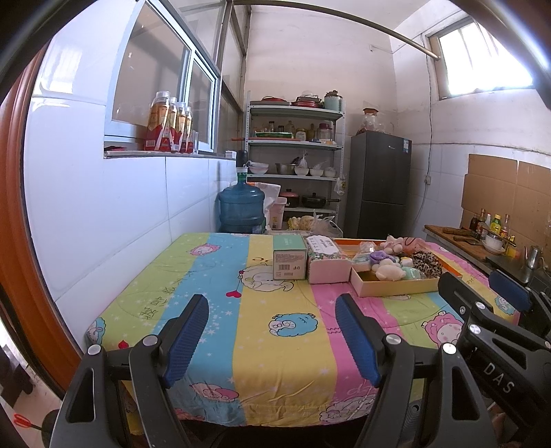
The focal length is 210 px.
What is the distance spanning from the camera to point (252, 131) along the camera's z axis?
220.8 cm

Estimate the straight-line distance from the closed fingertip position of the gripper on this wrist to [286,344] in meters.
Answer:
0.168

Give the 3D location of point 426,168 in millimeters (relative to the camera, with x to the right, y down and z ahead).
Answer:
(1629, -775, 1720)

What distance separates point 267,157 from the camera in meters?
2.279

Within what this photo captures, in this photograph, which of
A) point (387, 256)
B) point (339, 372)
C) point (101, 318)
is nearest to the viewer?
point (339, 372)

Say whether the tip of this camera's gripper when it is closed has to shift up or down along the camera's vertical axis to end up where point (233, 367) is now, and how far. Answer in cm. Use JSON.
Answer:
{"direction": "down", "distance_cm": 11.9}

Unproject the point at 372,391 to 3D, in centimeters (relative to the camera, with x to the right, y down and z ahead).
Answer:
(14.3, 21.7, 22.1)

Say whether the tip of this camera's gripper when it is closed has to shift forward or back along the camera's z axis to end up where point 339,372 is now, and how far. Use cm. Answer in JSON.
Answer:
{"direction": "forward", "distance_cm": 8.7}

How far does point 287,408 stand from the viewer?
0.230 meters

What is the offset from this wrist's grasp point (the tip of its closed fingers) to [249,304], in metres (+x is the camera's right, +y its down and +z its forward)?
(-0.041, 0.072, 0.214)

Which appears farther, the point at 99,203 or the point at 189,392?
the point at 99,203

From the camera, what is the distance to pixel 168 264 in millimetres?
460

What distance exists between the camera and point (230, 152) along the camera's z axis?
5.015 feet

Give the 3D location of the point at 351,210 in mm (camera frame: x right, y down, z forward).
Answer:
(866, -342, 2230)

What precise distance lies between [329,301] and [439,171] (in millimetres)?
2086

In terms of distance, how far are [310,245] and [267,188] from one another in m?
1.131

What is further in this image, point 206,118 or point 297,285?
point 206,118

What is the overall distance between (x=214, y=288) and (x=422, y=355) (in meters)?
0.365

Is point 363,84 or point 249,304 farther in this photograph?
point 363,84

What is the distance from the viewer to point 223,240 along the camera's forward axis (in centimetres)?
62.2

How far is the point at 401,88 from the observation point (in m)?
1.843

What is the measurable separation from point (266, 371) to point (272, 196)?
139.9 centimetres

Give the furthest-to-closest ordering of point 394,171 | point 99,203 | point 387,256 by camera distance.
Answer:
point 394,171 → point 387,256 → point 99,203

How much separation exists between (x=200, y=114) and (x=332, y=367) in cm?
128.5

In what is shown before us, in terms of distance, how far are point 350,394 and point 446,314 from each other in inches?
9.62

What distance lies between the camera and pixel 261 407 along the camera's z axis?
22.9 centimetres

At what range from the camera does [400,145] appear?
66.72 inches
